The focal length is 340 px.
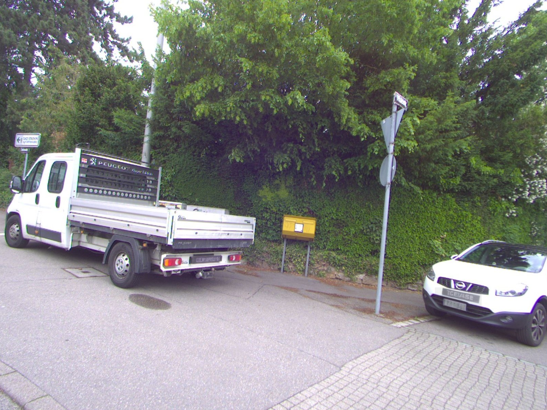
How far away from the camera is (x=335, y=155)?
9.98 meters

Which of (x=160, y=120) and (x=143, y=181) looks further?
(x=160, y=120)

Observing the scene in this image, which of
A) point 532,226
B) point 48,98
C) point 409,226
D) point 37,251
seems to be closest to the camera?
point 37,251

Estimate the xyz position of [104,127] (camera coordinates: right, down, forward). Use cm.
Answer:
(-524, -230, 1043)

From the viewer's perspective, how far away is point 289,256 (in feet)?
29.8

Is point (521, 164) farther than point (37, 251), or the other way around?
point (521, 164)

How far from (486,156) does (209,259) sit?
886 centimetres

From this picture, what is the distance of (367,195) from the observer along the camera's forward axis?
9007 millimetres

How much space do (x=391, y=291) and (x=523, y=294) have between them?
3631 mm

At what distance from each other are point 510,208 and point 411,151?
15.2 feet

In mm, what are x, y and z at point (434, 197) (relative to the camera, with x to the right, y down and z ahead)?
(4243, -178, 9018)

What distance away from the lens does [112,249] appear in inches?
222

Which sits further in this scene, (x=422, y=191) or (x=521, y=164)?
(x=521, y=164)

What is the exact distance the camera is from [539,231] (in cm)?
1070

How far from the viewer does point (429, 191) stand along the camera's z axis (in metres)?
9.01

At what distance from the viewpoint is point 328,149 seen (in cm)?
866

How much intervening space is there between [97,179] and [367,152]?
6.09 m

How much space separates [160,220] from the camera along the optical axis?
16.2 feet

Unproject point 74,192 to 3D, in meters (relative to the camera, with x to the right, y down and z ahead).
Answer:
(-3.75, -0.23, 6.28)

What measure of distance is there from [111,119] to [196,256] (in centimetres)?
663

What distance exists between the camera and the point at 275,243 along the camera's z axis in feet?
30.1

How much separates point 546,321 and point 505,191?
491 cm

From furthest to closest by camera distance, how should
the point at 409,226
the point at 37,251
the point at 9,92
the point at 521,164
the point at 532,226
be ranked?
the point at 9,92
the point at 532,226
the point at 521,164
the point at 409,226
the point at 37,251
